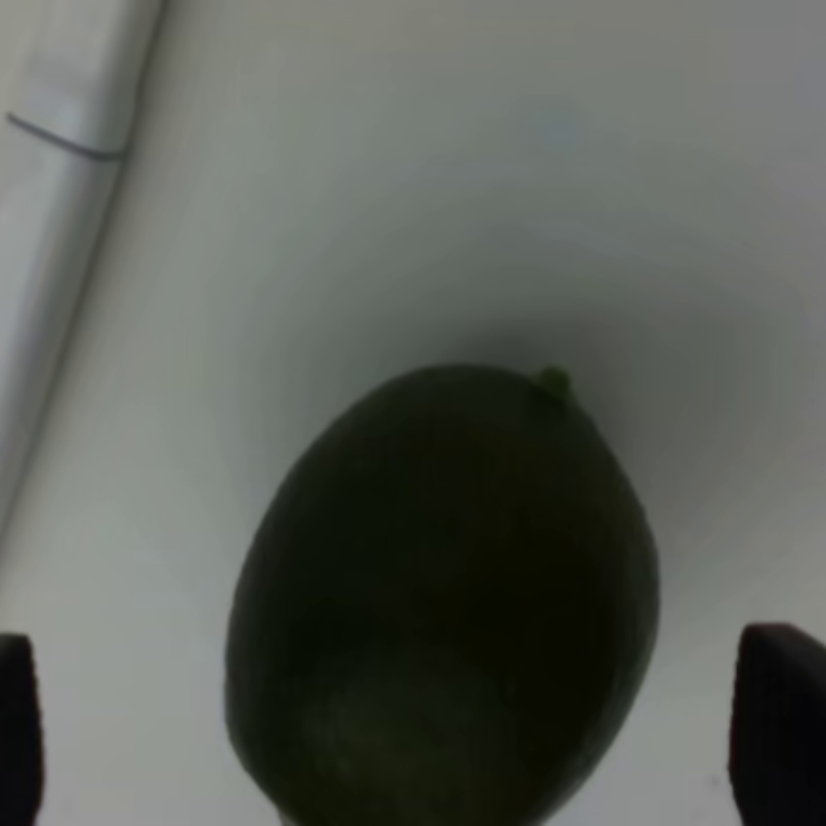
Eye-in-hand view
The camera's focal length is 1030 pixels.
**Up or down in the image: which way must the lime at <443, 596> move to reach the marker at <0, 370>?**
up

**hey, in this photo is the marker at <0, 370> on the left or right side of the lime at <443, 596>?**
left

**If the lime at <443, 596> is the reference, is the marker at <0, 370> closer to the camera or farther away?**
farther

